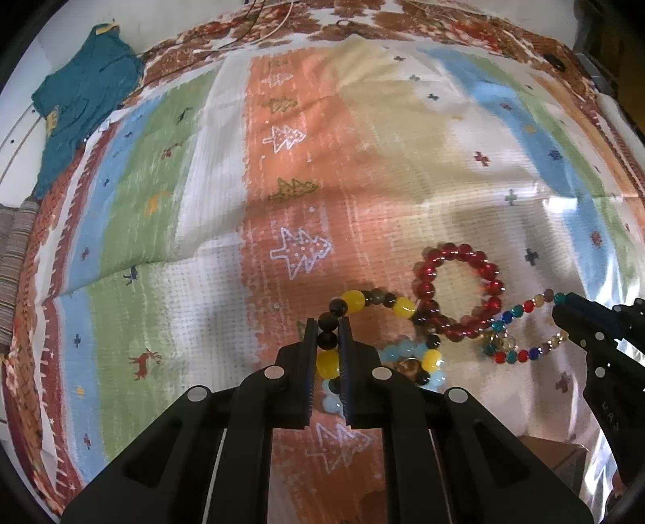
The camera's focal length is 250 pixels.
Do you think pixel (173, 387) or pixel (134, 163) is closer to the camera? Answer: pixel (173, 387)
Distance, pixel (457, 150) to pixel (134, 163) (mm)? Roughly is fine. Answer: 388 millimetres
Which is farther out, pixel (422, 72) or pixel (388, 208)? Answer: pixel (422, 72)
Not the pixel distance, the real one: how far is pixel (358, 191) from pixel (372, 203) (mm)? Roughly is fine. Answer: 17 millimetres
